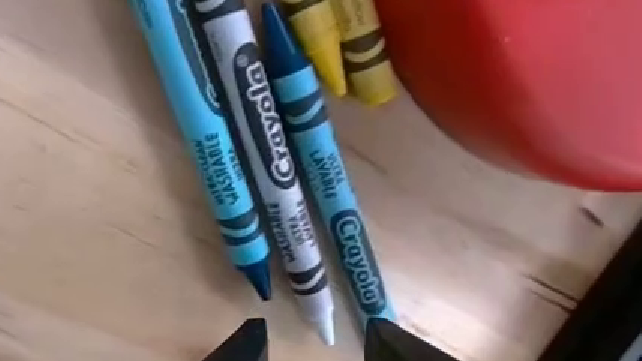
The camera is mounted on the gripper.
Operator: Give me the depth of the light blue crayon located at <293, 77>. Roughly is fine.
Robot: 0.10 m
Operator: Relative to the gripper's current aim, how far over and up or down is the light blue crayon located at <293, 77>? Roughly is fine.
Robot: left 0.01 m and up 0.05 m
